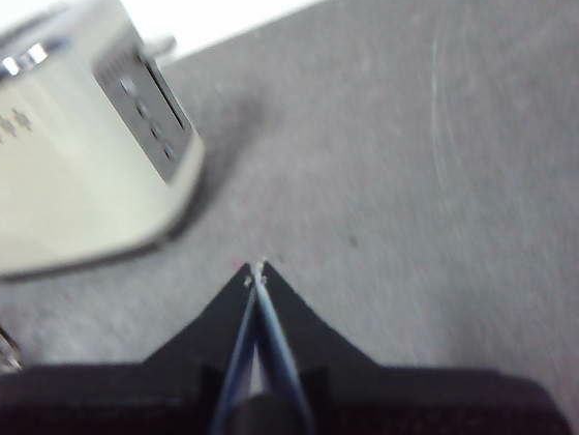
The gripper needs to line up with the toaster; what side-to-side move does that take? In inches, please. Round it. Left 5 inches
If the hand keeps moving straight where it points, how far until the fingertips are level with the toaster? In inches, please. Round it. 8 inches
